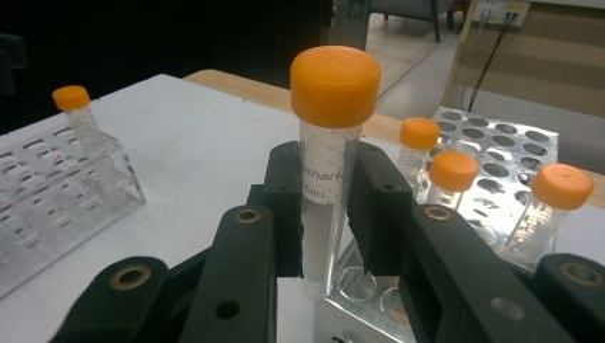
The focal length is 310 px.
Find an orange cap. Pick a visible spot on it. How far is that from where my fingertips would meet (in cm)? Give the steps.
Where the fingertips would meet: at (326, 189), depth ≈ 11.2 cm
Orange cap: at (334, 72), depth ≈ 6.4 cm
Forward = object depth - fingertip depth = 6.4 - 11.2 = -4.8 cm
Right of the fingertips ≈ -0.2 cm
Down from the fingertips ≈ -2.7 cm
Distance = sqrt(forward^2 + right^2 + down^2) = sqrt((-4.8)^2 + (-0.2)^2 + (-2.7)^2) = 5.5 cm
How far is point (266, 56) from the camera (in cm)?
143.8
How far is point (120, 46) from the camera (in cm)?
87.2
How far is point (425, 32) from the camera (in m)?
3.36
